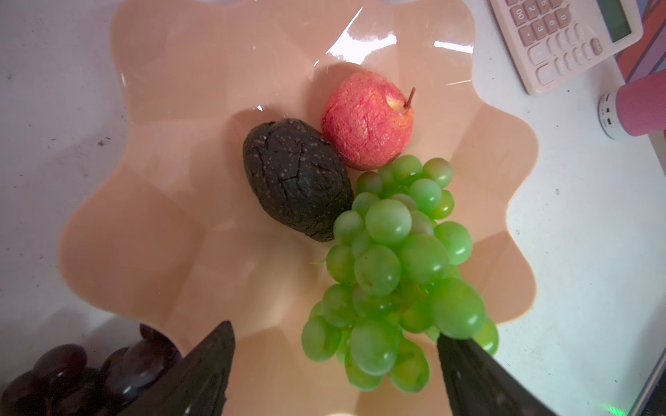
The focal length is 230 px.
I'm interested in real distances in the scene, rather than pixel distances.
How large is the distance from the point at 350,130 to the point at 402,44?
0.080 metres

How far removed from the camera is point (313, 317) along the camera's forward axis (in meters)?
0.126

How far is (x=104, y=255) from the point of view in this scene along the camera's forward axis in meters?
0.095

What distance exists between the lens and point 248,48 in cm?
13.5

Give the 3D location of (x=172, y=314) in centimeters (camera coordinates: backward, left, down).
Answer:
(-11.0, 7.6, 4.9)

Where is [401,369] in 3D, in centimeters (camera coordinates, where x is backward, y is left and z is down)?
(-9.6, -2.8, 6.4)

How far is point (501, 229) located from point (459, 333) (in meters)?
0.133

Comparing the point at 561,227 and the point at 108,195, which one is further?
the point at 561,227

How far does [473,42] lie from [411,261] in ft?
0.532

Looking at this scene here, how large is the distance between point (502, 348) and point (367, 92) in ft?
0.831

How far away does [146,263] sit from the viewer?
0.353 ft

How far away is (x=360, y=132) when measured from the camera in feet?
0.483

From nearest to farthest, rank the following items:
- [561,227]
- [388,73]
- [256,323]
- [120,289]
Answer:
[120,289] → [256,323] → [388,73] → [561,227]

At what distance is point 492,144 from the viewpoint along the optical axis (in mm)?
183

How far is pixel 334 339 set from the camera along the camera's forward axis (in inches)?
4.55

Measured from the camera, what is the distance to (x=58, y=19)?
14.3 cm

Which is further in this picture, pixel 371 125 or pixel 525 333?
pixel 525 333

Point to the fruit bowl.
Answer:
(143, 233)
